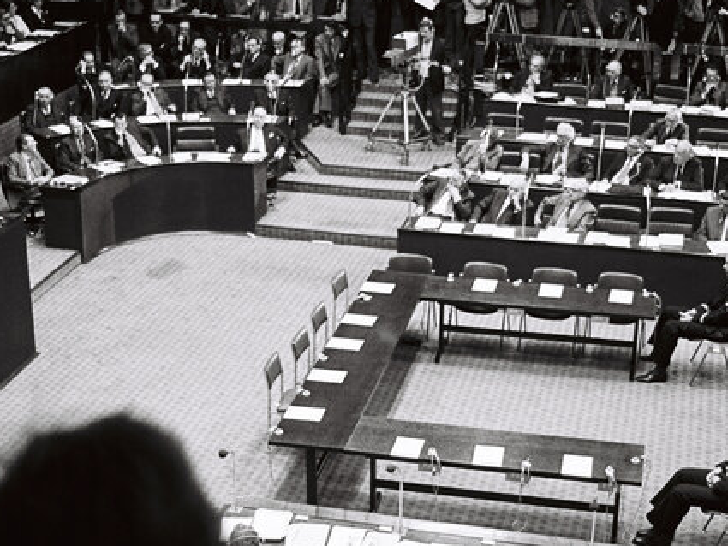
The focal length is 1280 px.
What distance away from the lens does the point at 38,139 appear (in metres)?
16.1

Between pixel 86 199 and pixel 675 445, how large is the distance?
7.36 m

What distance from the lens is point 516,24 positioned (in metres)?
20.6

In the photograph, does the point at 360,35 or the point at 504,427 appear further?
the point at 360,35

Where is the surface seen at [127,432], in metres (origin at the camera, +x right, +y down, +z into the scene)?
(-0.14, 0.09, 0.74)

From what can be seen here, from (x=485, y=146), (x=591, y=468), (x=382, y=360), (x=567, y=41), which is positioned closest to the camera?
(x=591, y=468)

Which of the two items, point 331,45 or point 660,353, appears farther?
point 331,45

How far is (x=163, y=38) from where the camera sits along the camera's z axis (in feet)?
67.4

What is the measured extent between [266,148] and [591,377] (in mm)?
6503

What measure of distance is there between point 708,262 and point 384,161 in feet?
20.2

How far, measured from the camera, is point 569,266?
532 inches

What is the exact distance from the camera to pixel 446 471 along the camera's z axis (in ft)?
33.3

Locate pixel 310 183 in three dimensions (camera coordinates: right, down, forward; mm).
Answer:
(-719, -1205, 17437)

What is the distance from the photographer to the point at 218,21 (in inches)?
821

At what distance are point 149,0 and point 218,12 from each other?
2569 mm

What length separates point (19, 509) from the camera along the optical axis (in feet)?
2.31

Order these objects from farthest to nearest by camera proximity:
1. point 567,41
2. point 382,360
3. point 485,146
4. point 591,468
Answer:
point 567,41 > point 485,146 > point 382,360 > point 591,468

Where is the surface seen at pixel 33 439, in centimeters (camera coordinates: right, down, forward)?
(-19, 9, 73)

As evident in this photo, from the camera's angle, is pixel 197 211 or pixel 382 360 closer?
pixel 382 360

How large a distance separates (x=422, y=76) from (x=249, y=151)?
3.30m

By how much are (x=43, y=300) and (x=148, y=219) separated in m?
2.26

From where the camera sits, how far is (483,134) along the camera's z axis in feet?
52.4

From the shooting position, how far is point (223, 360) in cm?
1232
